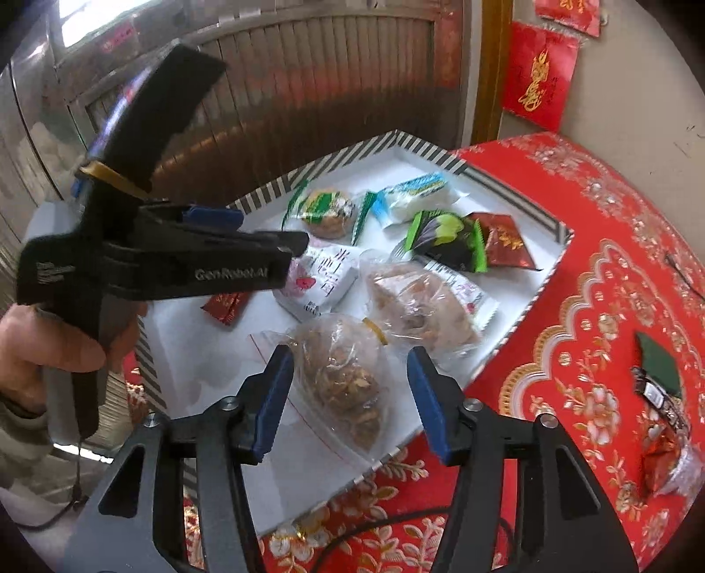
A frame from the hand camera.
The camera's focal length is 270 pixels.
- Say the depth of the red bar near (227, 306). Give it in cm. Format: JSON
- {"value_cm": 18.9}
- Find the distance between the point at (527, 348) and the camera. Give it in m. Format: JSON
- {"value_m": 0.158}
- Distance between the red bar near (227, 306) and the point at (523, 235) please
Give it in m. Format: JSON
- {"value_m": 0.263}
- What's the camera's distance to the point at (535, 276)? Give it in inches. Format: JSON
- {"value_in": 7.3}
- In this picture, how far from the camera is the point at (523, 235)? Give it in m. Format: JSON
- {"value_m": 0.212}
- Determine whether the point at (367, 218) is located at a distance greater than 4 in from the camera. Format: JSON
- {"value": true}
